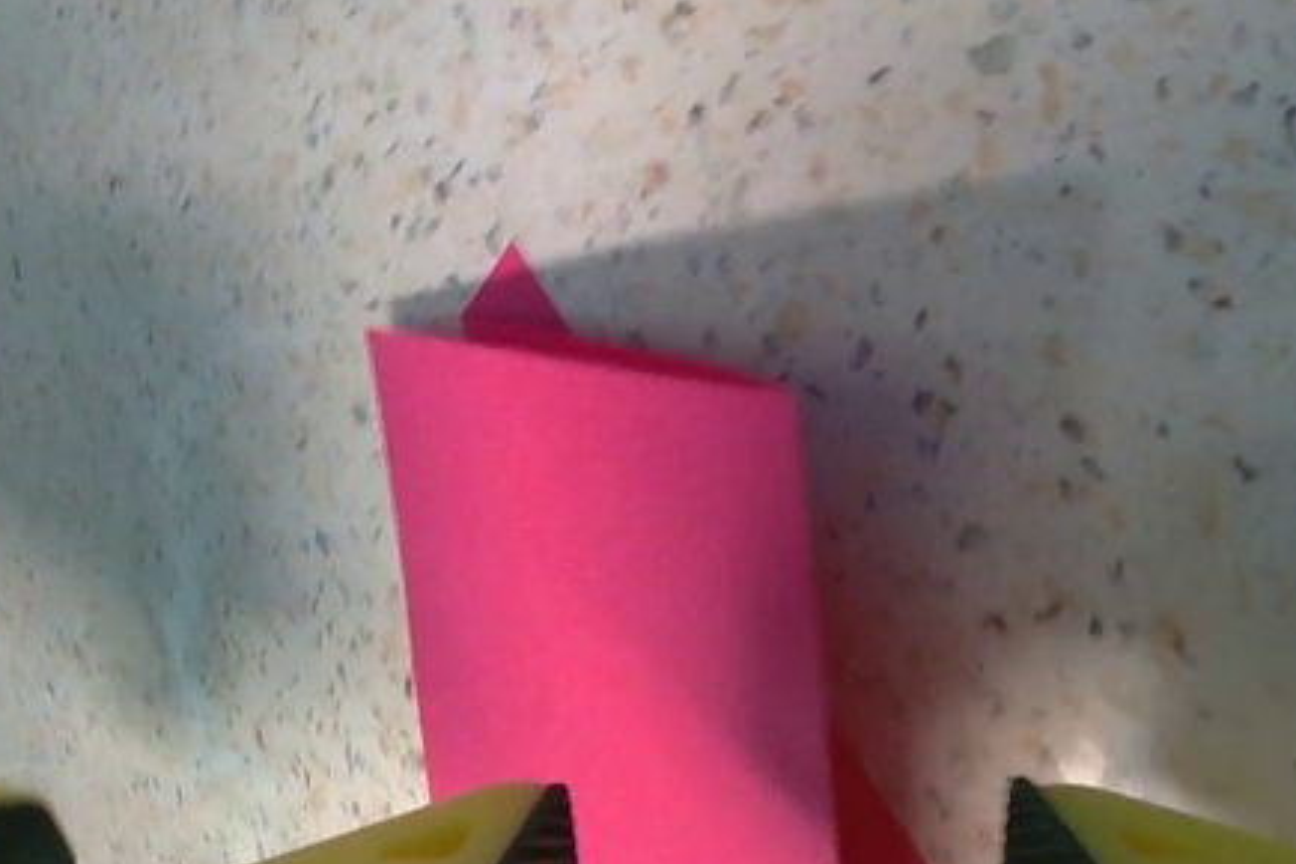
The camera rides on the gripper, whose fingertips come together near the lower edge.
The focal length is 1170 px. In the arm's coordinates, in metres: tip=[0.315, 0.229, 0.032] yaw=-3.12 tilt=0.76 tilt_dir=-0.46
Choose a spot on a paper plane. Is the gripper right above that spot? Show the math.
Paper plane: at (606, 606)
Spot straight below the gripper: (962, 736)
Offset right in the picture ≈ -0.040 m
Offset up in the picture ≈ 0.008 m
Picture right, in the arm's axes = (cos(yaw), sin(yaw)) = (cos(-3.12), sin(-3.12)) = (-1.000, -0.022)
Picture up, in the arm's axes = (-sin(yaw), cos(yaw)) = (0.022, -1.000)
Move = offset right × picture right + offset up × picture up = -0.040 × (-1.000, -0.022) + 0.008 × (0.022, -1.000) = (0.040, -0.007) m
New position = tip + move = (0.315, 0.229) + (0.040, -0.007) = (0.355, 0.222) m
Length of the move = √(0.040² + (-0.007)²) = 0.041 m
Lined up (within 0.02 m)? 0.041 ≥ 0.02, so no
